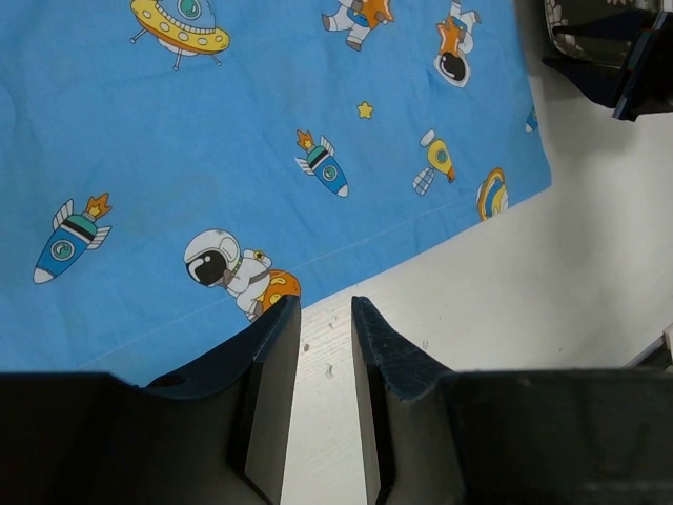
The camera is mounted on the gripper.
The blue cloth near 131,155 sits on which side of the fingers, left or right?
left
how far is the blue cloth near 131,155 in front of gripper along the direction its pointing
11.9 cm
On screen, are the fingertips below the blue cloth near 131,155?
yes
